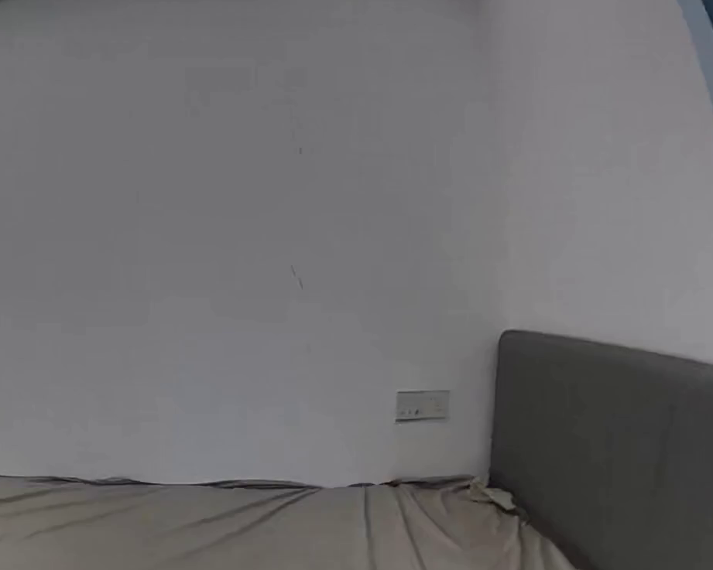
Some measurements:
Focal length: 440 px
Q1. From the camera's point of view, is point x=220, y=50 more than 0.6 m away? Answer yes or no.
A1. Yes.

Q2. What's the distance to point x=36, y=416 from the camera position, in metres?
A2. 1.112 m.

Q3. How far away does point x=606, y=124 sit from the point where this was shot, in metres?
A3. 0.953 m.

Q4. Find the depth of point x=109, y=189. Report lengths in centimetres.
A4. 119.7 cm.

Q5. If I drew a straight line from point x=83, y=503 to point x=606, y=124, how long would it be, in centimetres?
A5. 172.9 cm.

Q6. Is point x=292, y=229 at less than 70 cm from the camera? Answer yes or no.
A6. No.

